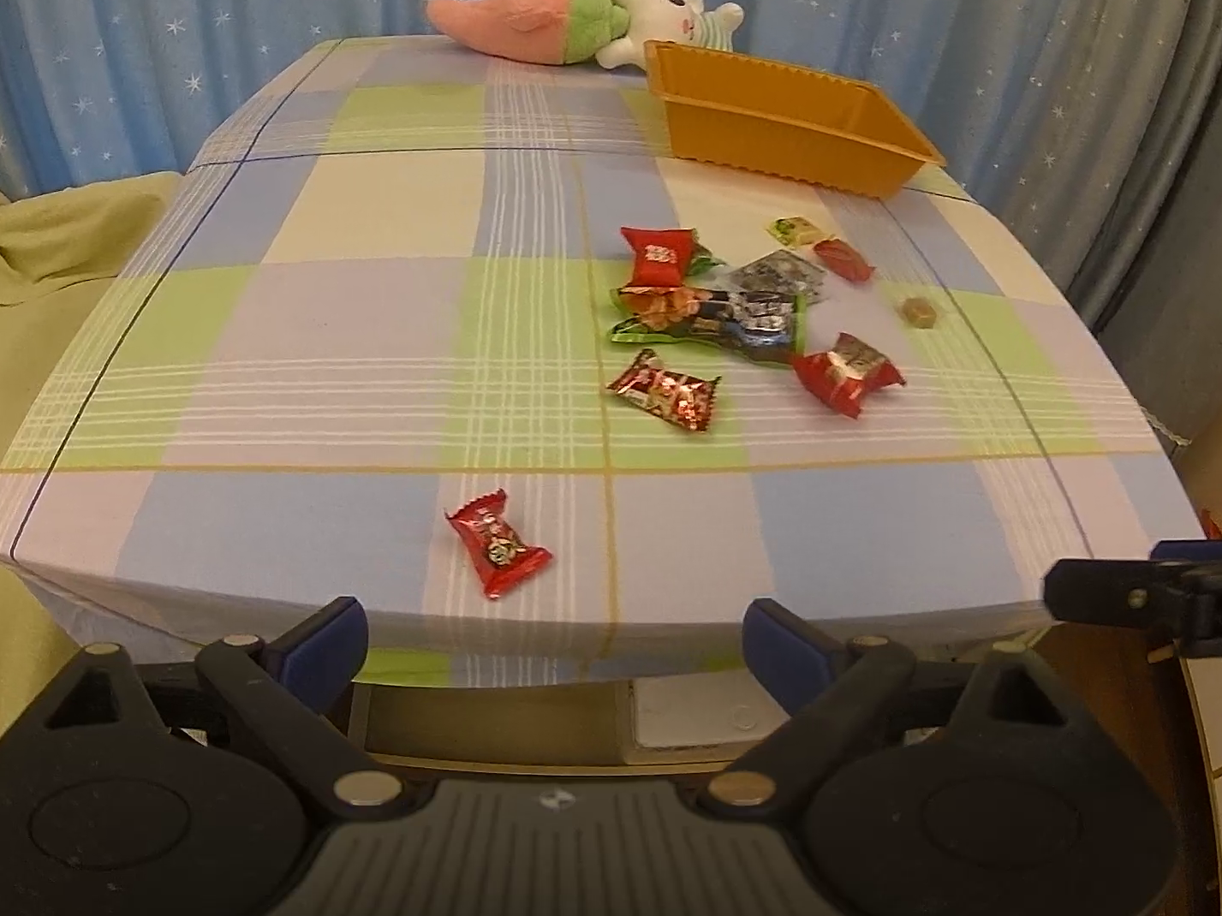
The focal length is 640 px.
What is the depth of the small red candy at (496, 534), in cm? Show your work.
Real span: about 3.9 cm
Edges: (476, 498), (522, 581)
Span in pixels = sqrt((522 - 476)^2 + (581 - 498)^2) = 95 px
Depth = focal length * real span / span in pixels = 640 * 3.9 / 95 = 26.3 cm
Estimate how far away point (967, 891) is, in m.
0.038
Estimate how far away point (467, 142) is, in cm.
52.1
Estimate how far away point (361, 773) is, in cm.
6.2
